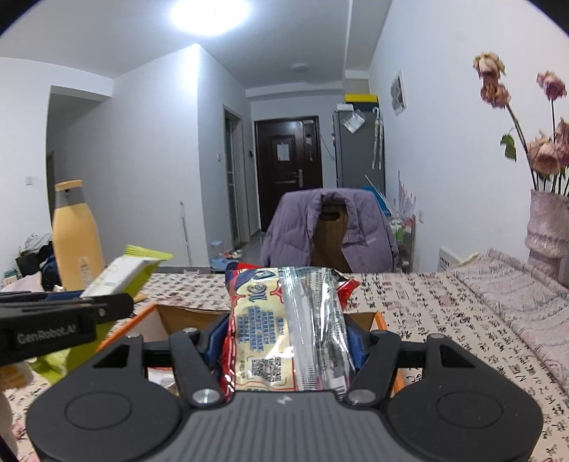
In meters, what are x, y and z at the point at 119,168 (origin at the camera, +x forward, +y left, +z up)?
(2.632, 2.012, 1.080)

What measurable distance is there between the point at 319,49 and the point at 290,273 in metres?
3.64

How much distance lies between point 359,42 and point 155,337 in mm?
3204

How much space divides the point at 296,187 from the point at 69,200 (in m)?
4.33

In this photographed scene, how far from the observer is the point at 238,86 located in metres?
3.58

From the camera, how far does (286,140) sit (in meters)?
4.39

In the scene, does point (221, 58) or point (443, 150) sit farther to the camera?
point (221, 58)

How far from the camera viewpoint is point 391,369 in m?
0.07

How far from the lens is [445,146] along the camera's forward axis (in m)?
1.16

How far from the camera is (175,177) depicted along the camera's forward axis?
2.60 metres

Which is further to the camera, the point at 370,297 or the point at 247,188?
the point at 247,188

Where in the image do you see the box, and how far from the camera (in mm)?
(185,314), 361 mm

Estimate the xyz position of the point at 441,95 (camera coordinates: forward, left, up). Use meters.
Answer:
(1.066, -0.860, 0.891)

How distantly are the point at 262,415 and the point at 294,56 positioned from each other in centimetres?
388.9

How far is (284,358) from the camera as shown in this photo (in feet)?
0.34

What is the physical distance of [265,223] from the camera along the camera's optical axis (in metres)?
4.83

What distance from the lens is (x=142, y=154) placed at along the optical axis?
100.83 inches

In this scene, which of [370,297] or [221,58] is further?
[221,58]
